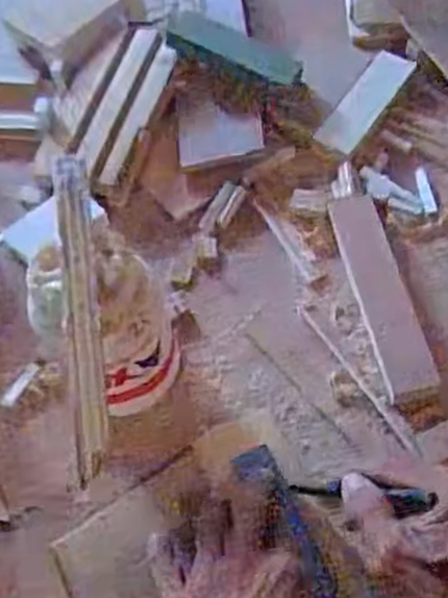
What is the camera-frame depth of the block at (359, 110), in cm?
69.4
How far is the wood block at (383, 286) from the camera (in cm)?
60.0
